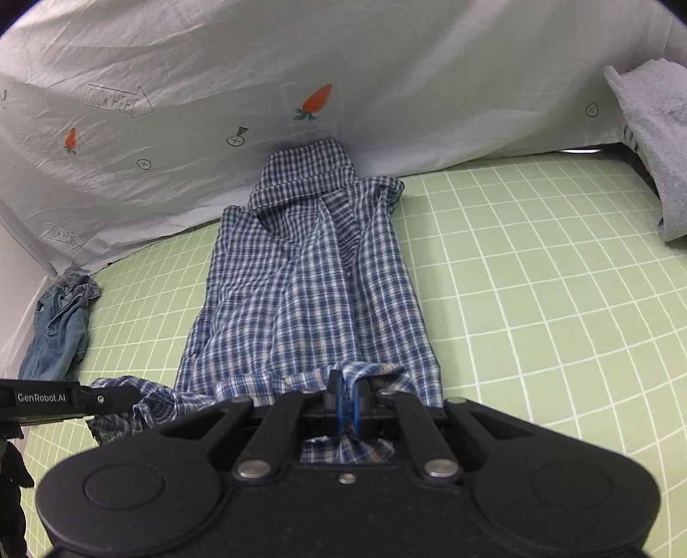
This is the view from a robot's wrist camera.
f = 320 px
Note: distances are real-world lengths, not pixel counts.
The direct distance between the point at column 165, row 104 and the point at column 562, row 385 works out to 0.571 metres.
The depth at the point at column 463, row 496 is 0.046 metres.
The estimated depth of the point at column 165, row 104 from the camera is 0.335 metres.
The point at column 416, row 107 sits deeper in the scene than the point at column 562, row 385, by 0.165 metres.
The real-world distance between the point at column 463, row 496 and the point at column 601, row 181 is approximately 0.515 metres.
The distance between the lens and the point at column 601, row 181 is 0.348 metres.
The point at column 179, row 282 sits 0.444 metres from the camera.
